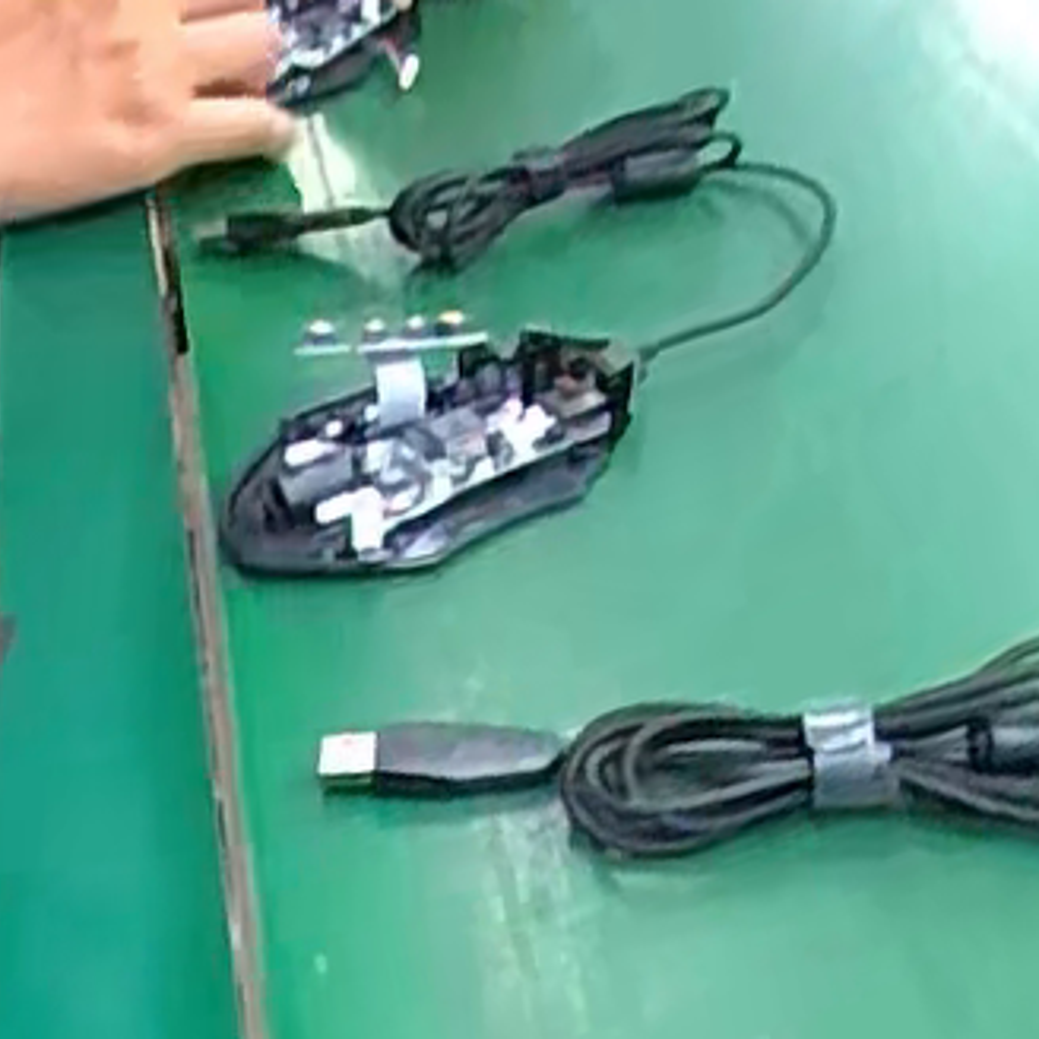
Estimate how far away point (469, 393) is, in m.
0.524
